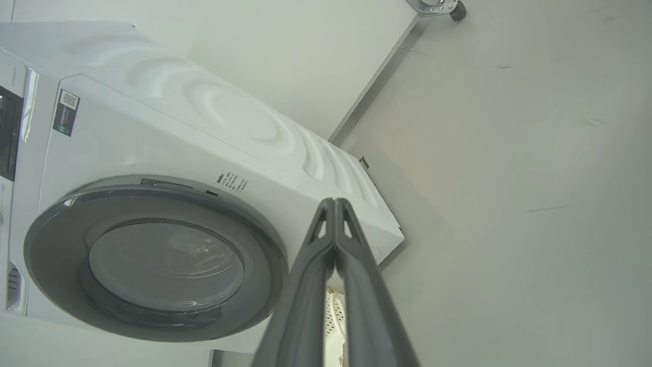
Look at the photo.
<question>From this vantage point, how far off is point (599, 319), in centimeters? A rough figure will do. Tell me briefly.</question>
<answer>32 centimeters.</answer>
<question>What's the range from the camera to the machine at (153, 143), in centimeters? A rough figure will do. Tell me briefly.</question>
<answer>38 centimeters or so.</answer>
<question>From this vantage point, how far off is point (593, 281), in centimeters? A rough figure will do. Tell me briefly.</question>
<answer>34 centimeters or so.</answer>
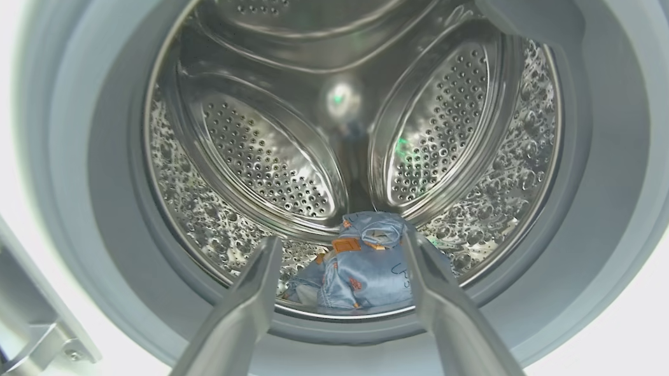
<question>From this vantage point, how far off is the grey rubber seal at (615, 153), in centimeters? A rough figure will do. Tell me briefly.</question>
<answer>16 centimeters.</answer>
<question>What's the range from the camera to the perforated steel drum at (265, 153), in centimeters? A rough figure will do. Tell me briefly.</question>
<answer>50 centimeters or so.</answer>
<question>From this vantage point, how far off is point (542, 268), in centimeters? A rough figure will do. Tell me briefly.</question>
<answer>21 centimeters or so.</answer>
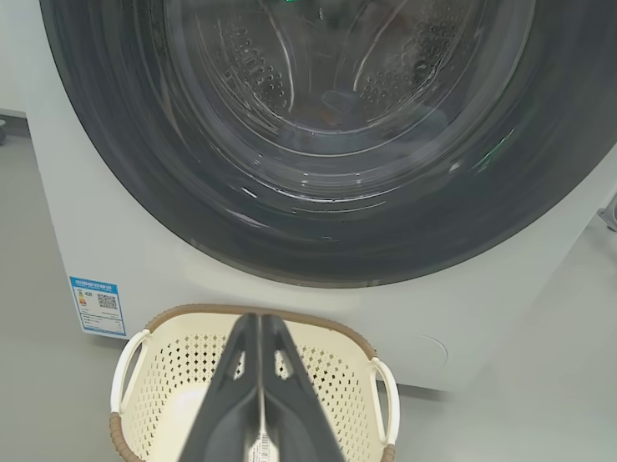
<question>From this vantage point, how far off is the door at (594, 126), in centimeters? A rough figure will do. Tell me briefly.</question>
<answer>37 centimeters.</answer>
<question>What's the range from the camera to point (483, 61), in centimeters? A rough figure will do. Tell me briefly.</question>
<answer>39 centimeters or so.</answer>
<question>From this vantage point, how far off is point (206, 256), in centimeters? A rough figure will do. Tell me briefly.</question>
<answer>48 centimeters or so.</answer>
